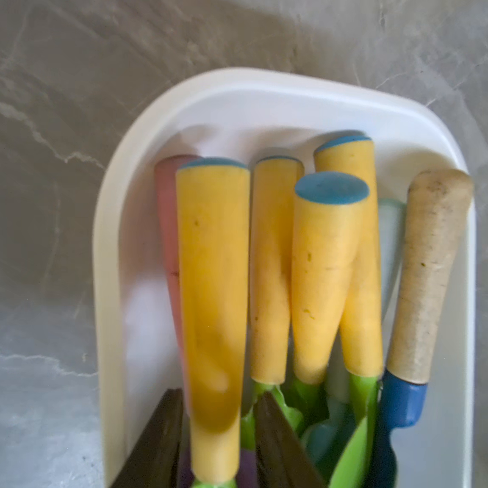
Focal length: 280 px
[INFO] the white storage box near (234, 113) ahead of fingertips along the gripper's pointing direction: 41 millimetres
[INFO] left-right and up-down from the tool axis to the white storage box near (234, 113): right 8 millimetres; up 82 millimetres
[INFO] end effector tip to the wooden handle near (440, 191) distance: 120 millimetres
